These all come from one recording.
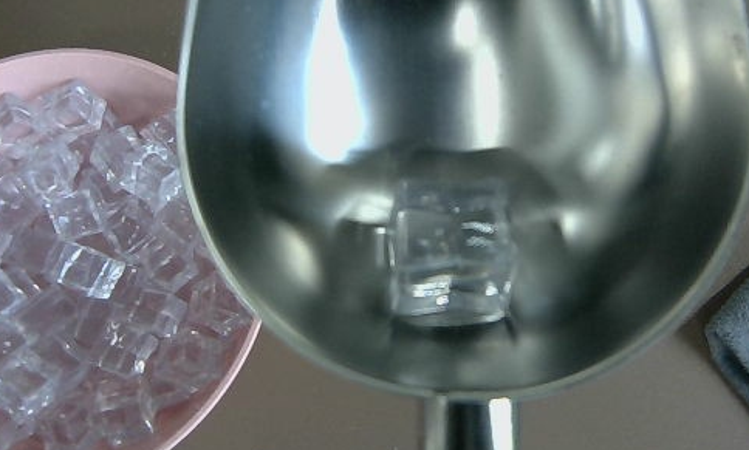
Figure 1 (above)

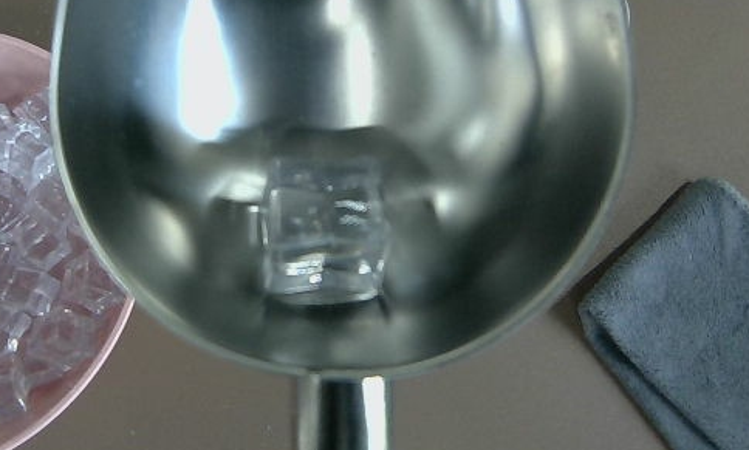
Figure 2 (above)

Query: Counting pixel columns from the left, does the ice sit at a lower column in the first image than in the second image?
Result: No
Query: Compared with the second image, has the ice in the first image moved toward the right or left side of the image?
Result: Right
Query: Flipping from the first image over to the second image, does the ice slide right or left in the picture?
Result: Left
